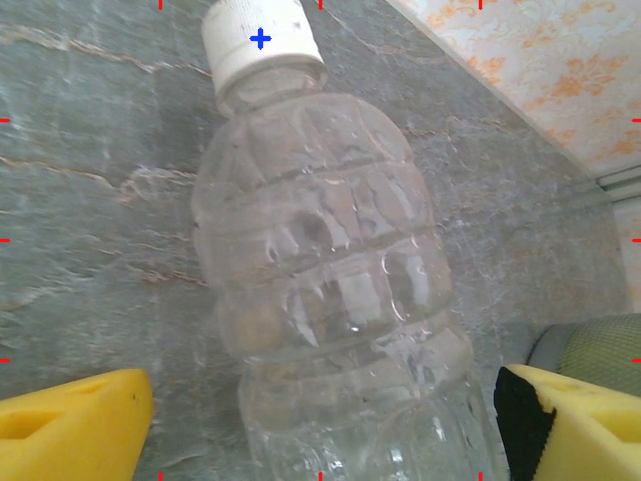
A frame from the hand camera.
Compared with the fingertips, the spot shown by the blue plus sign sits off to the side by 0.015 m to the left.
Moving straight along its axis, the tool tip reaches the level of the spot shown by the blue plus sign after 0.038 m.
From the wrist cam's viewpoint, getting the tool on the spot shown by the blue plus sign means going up.
